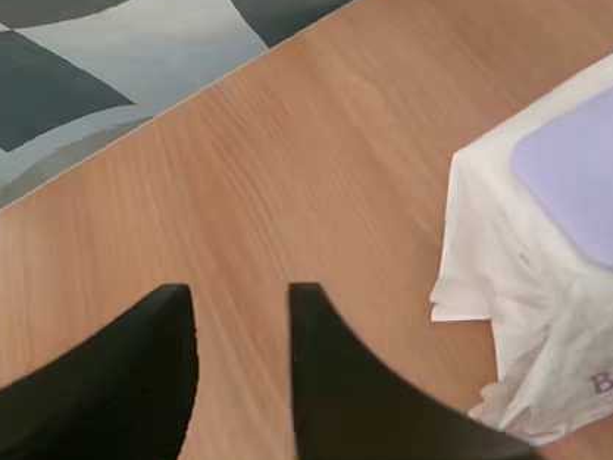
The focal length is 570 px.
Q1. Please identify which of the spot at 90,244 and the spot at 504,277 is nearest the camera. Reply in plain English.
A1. That would be the spot at 504,277.

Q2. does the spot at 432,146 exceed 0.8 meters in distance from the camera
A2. No.

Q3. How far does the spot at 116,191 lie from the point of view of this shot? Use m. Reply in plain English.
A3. Looks like 0.399 meters.

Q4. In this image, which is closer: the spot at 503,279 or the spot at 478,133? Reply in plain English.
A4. The spot at 503,279 is in front.

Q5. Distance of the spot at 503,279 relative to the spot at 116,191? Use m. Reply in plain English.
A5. Close to 0.274 meters.

